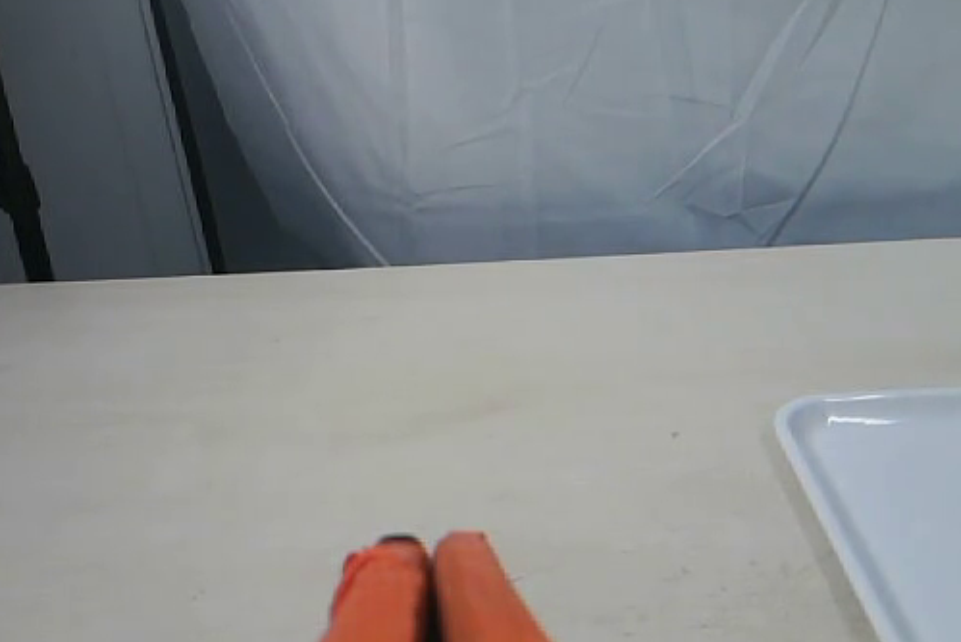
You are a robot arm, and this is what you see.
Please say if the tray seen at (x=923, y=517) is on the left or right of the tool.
right
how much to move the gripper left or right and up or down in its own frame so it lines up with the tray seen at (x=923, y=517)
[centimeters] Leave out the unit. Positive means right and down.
(22.4, 14.6)
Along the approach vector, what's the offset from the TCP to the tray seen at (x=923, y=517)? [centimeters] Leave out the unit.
27.5
